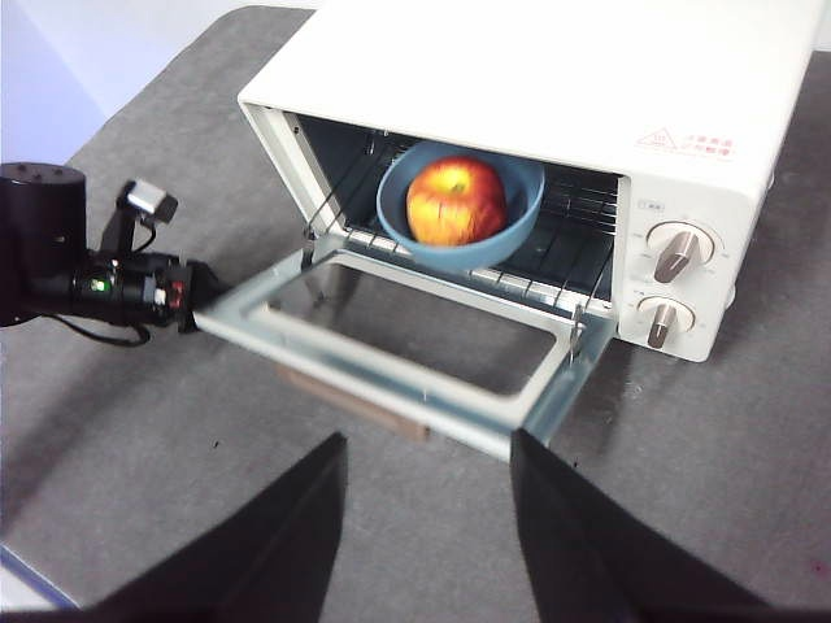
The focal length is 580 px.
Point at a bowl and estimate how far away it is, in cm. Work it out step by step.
Position in the image: (523, 175)
Opposite edges: (377, 194), (534, 224)
Size in pixels = √((534 − 377)² + (224 − 194)²) = 160 px
Physical size ≈ 11.2 cm
Distance = focal length × physical size ÷ size in pixels = 580 × 11.2 ÷ 160 = 40.6 cm
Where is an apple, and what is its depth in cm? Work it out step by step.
Position in the image: (457, 208)
Opposite edges: (407, 200), (504, 200)
Size in pixels = 504 − 407 = 97 px
Physical size ≈ 6.8 cm
Distance = focal length × physical size ÷ size in pixels = 580 × 6.8 ÷ 97 = 40.7 cm
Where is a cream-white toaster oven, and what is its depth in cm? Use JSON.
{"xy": [651, 104], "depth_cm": 33.9}
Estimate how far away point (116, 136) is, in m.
0.827
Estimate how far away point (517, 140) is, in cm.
34.5
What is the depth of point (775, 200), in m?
0.535
